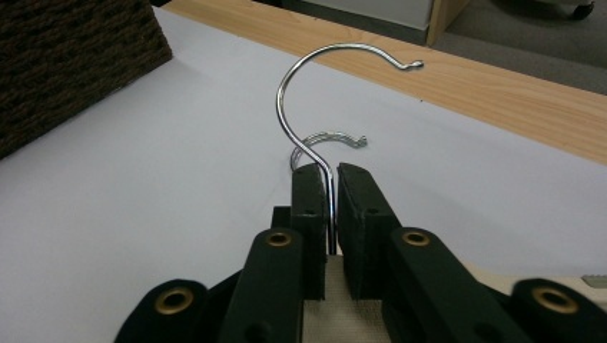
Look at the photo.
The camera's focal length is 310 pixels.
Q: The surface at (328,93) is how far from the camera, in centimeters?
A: 24.8 cm
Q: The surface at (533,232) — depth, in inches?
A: 6.3 in
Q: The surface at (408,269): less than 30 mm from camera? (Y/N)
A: N
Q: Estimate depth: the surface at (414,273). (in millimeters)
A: 59 mm
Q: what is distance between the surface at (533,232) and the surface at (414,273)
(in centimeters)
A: 14.2 cm
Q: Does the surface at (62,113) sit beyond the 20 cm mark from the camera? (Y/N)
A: Y
